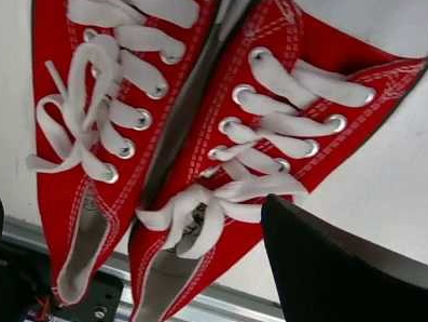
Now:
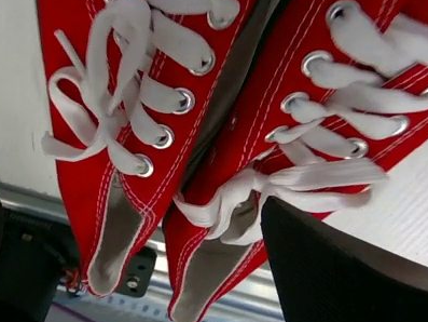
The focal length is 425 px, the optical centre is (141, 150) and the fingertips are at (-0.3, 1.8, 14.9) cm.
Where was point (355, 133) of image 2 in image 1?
[279, 154]
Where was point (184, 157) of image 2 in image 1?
[143, 168]
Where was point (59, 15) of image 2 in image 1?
[50, 49]
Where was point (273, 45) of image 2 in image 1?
[214, 83]
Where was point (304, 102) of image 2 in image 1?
[237, 125]
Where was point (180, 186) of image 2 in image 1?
[142, 204]
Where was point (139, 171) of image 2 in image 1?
[106, 177]
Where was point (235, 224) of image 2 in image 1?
[187, 238]
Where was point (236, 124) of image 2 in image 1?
[186, 144]
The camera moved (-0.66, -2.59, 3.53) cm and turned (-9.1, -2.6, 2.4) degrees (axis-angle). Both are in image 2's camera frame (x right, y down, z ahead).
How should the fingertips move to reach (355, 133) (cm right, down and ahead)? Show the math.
Match in image 1: (279, 154)
Lens distortion: small
With the camera's turn undone = (279, 154) rotated by (9.1, 2.6, -2.4) degrees = (301, 79)
Parallax in x = 301 − 355 = -54 px
Pixels from centre = 301 − 141 = 160 px
Depth = (focal length × move right − pixels from centre × move ahead) ÷ parallax = (425 × (-0.66) − 160 × 3.53) ÷ (-54) = (-280.5 − 564.8) ÷ (-54) = -845.3 ÷ (-54) = 15.7 cm
Right of the camera = (x − centre x) × depth ÷ focal length = (355 − 141) × 15.7 ÷ 425 = 7.9 cm
Down from the camera = (y − centre y) × depth ÷ focal length = (133 − 150) × 15.7 ÷ 425 = -0.6 cm
From the fingertips = (right, down, depth) − fingertips = (7.9, -0.6, 15.7) − (-0.3, 1.8, 14.9) = (8.2, -2.4, 0.8) cm
If I closed now, would that point be between the fingertips? no
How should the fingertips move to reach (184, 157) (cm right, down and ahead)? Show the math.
Match in image 1: (143, 168)
Lens distortion: small
With the camera's turn undone = (143, 168) rotated by (9.1, 2.6, -2.4) degrees = (162, 100)
Parallax in y = 100 − 157 = -57 px
Pixels from centre = 100 − 150 = -50 px
Depth = (focal length × move down − pixels from centre × move ahead) ÷ parallax = (425 × (-2.59) − (-50) × 3.53) ÷ (-57) = (-1100.75 − (-176.5)) ÷ (-57) = -924.25 ÷ (-57) = 16.2 cm
Right of the camera = (x − centre x) × depth ÷ focal length = (184 − 141) × 16.2 ÷ 425 = 1.6 cm
Down from the camera = (y − centre y) × depth ÷ focal length = (157 − 150) × 16.2 ÷ 425 = 0.3 cm
From the fingertips = (right, down, depth) − fingertips = (1.6, 0.3, 16.2) − (-0.3, 1.8, 14.9) = (1.9, -1.5, 1.3) cm
If I closed now, would that point be between the fingertips? no
